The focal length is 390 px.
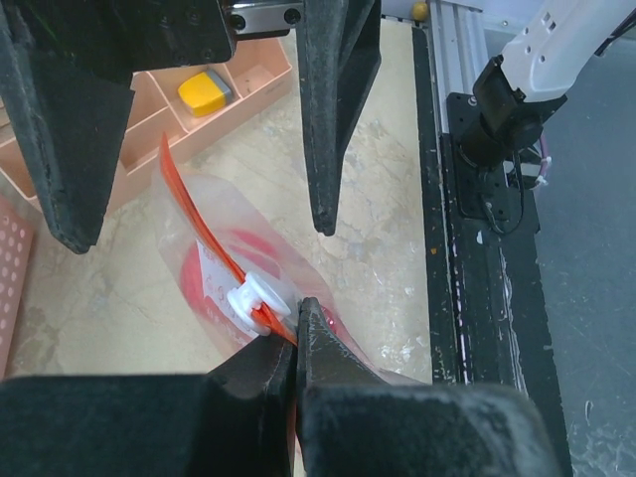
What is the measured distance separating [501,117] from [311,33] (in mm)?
391

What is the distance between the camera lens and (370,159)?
1.676 ft

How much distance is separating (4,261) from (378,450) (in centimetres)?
43.3

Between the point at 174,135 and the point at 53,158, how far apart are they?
375 mm

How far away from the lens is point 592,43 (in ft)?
1.082

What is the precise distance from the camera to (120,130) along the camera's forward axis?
0.124 meters

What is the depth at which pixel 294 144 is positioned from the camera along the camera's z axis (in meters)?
0.499

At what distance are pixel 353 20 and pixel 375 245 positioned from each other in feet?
1.205

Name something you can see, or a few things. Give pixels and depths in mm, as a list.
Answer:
- yellow block (206,91): 449 mm

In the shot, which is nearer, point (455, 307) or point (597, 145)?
point (455, 307)

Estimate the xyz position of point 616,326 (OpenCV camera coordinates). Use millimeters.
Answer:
(363, 105, 473)

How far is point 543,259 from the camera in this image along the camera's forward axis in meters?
0.490

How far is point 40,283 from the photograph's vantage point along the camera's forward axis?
0.386 metres

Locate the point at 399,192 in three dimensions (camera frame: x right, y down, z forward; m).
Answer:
(0.099, -0.064, 0.500)

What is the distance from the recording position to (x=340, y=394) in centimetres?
3.2

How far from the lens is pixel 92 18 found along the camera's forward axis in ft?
0.372

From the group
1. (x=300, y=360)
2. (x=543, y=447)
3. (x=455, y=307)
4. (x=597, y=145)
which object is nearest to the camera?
(x=543, y=447)

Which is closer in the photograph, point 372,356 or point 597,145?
point 372,356
